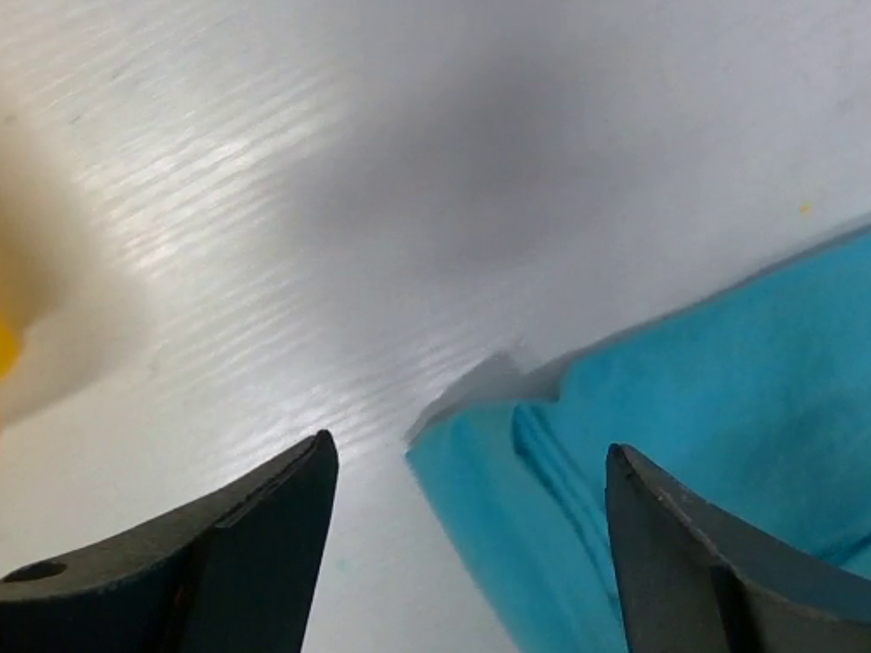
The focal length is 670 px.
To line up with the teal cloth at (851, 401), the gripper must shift right.
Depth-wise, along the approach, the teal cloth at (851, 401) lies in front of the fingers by 3 in.
